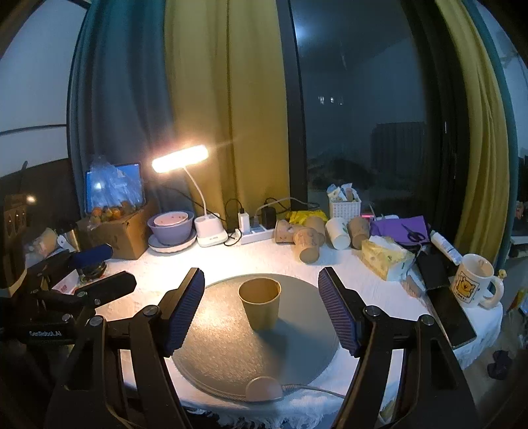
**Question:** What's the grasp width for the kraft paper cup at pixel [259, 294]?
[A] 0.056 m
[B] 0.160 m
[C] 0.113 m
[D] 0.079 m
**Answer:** A

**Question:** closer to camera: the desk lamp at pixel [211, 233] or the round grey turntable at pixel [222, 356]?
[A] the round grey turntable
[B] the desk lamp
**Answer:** A

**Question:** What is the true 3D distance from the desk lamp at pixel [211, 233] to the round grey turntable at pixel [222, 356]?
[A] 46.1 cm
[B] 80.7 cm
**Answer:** A

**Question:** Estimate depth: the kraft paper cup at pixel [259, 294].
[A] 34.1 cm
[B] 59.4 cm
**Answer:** A

